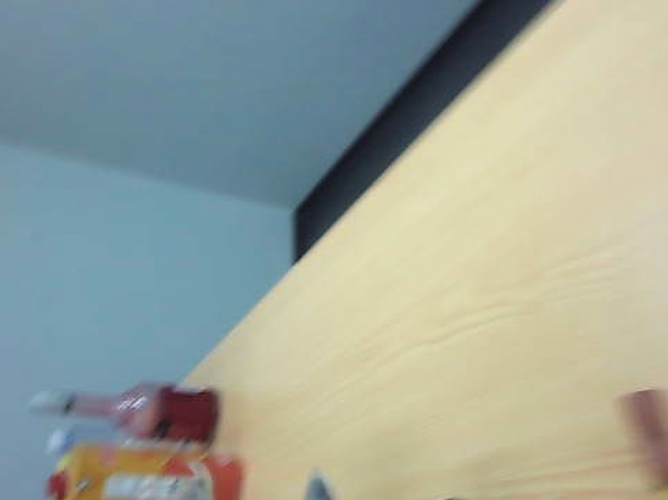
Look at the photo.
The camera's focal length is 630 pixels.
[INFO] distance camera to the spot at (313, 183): 2.7 m.
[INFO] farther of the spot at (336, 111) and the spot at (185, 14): The spot at (336, 111).
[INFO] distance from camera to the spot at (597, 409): 0.4 m.
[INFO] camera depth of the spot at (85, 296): 2.3 m.
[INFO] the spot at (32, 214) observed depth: 2.3 m.
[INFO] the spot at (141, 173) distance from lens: 2.5 m.
